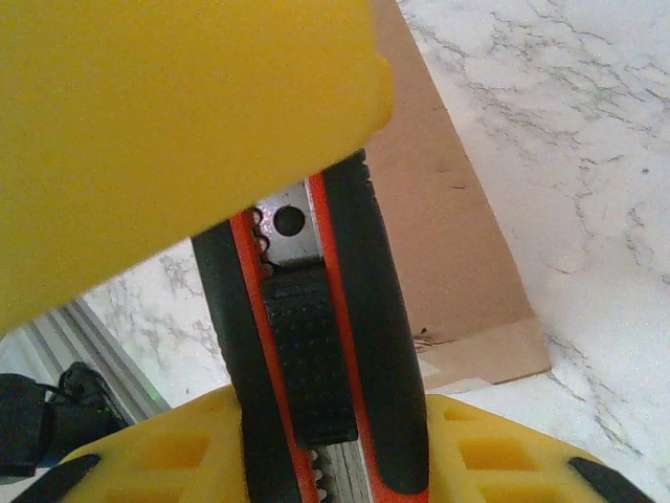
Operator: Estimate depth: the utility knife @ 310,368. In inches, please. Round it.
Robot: 3 in from the camera.
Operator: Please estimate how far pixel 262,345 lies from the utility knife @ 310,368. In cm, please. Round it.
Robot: roughly 1 cm
